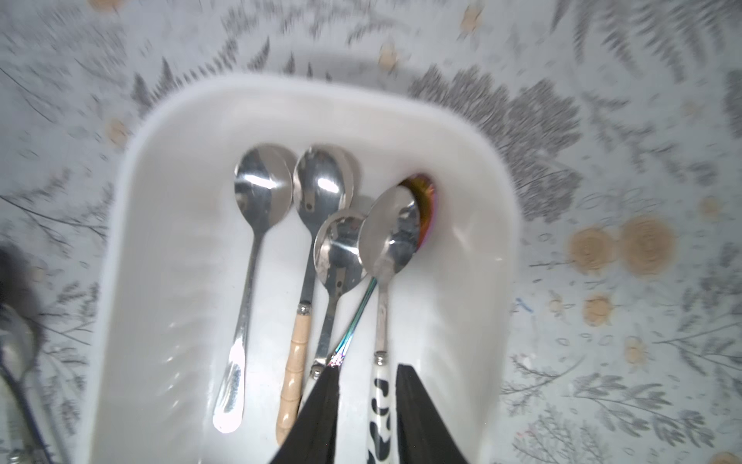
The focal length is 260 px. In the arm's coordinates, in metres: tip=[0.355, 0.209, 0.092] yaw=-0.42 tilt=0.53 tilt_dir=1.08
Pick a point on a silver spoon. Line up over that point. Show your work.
Silver spoon: at (323, 173)
Going straight down, the gripper lands at: (364, 325)
Error right in the picture ≈ -0.025 m
Error up in the picture ≈ 0.084 m
Picture right, in the arm's axes = (cos(yaw), sin(yaw)) = (cos(-0.42), sin(-0.42)) = (0.913, -0.408)
Picture up, in the arm's axes = (-sin(yaw), cos(yaw)) = (0.408, 0.913)
Move = error right × picture right + error up × picture up = -0.025 × (0.913, -0.408) + 0.084 × (0.408, 0.913) = (0.011, 0.087) m
Target = tip + move = (0.355, 0.209) + (0.011, 0.087) = (0.366, 0.296) m
Length of the move = √(0.011² + 0.087²) = 0.088 m
Already lined up (within 0.02 m)? 0.088 ≥ 0.02, so no
